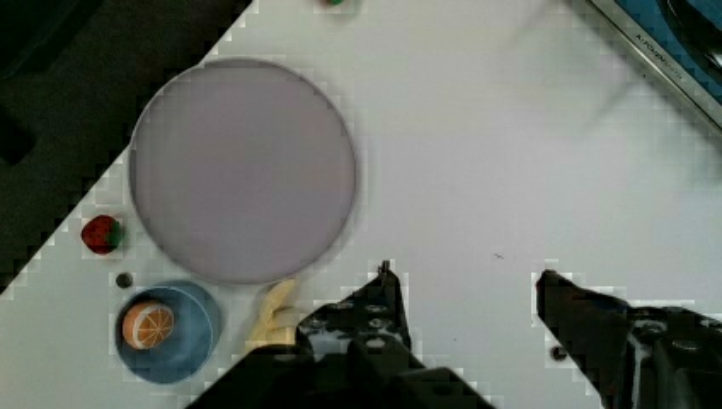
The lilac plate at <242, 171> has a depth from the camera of 53.5 cm.
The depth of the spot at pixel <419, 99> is 54.8 cm.
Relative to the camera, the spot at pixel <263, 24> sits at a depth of 53.8 cm.
